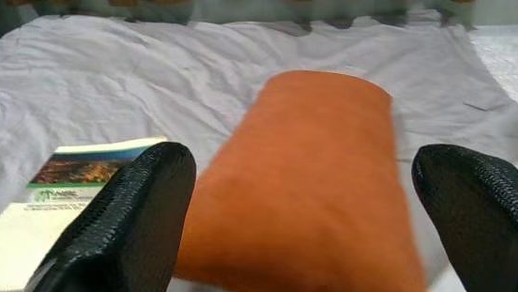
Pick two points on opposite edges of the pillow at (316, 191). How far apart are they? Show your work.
True size ≈ 19.7 cm
Opposite edges: (202, 170), (409, 209)
Size in the image = √((409 − 202)² + (209 − 170)²) = 211 px
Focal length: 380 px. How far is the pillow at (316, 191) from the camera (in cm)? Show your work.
Distance from the camera = focal length × true size ÷ size in the image = 380 × 19.7 ÷ 211 = 35.5 cm
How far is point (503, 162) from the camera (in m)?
0.081
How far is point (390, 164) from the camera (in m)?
0.410
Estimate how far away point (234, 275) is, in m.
0.288
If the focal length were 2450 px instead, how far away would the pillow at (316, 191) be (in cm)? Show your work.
Distance from the camera = focal length × true size ÷ size in the image = 2450 × 19.7 ÷ 211 = 228.7 cm
